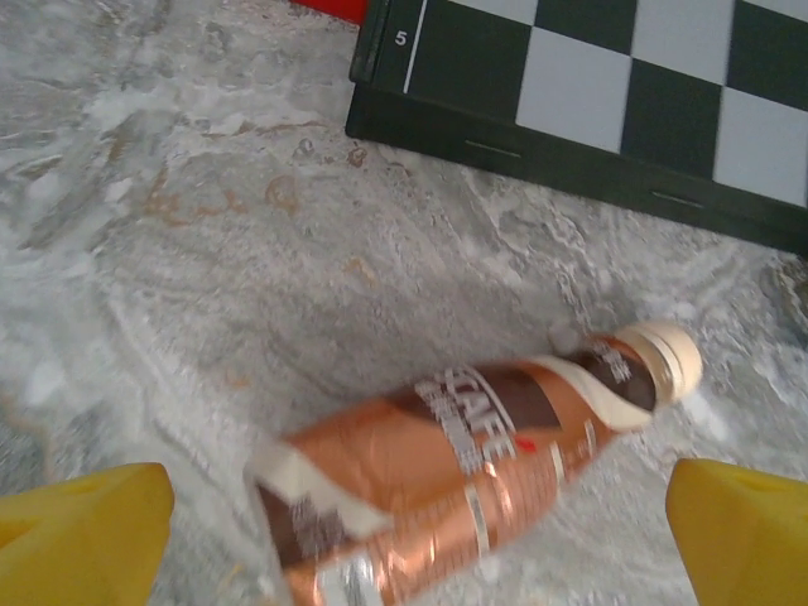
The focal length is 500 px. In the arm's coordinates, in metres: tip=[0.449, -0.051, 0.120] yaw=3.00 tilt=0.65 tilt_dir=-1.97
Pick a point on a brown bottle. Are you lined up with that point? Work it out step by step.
Brown bottle: at (388, 495)
Where the gripper would land if it went straight down: (387, 461)
Gap right in the picture ≈ 0.000 m
Gap up in the picture ≈ -0.009 m
Picture right, in the arm's axes = (cos(yaw), sin(yaw)) = (cos(3.00), sin(3.00)) = (-0.990, 0.141)
Picture up, in the arm's axes = (-sin(yaw), cos(yaw)) = (-0.141, -0.990)
Move = gap right × picture right + gap up × picture up = 0.000 × (-0.990, 0.141) + (-0.009) × (-0.141, -0.990) = (0.001, 0.009) m
Target = tip + move = (0.449, -0.051) + (0.001, 0.009) = (0.450, -0.042) m
Distance to move = √(0.001² + 0.009²) = 0.009 m
Lined up (within 0.02 m)? 0.009 < 0.02, so yes
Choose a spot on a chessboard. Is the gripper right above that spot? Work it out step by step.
Chessboard: at (663, 107)
Where the gripper would land if it went straight down: (387, 461)
Gap right in the picture ≈ 0.105 m
Gap up in the picture ≈ 0.123 m
Picture right, in the arm's axes = (cos(yaw), sin(yaw)) = (cos(3.00), sin(3.00)) = (-0.990, 0.141)
Picture up, in the arm's axes = (-sin(yaw), cos(yaw)) = (-0.141, -0.990)
Move = gap right × picture right + gap up × picture up = 0.105 × (-0.990, 0.141) + 0.123 × (-0.141, -0.990) = (-0.121, -0.107) m
Target = tip + move = (0.449, -0.051) + (-0.121, -0.107) = (0.328, -0.158) m
Distance to move = √((-0.121)² + (-0.107)²) = 0.162 m
Lined up (within 0.02 m)? 0.162 ≥ 0.02, so no
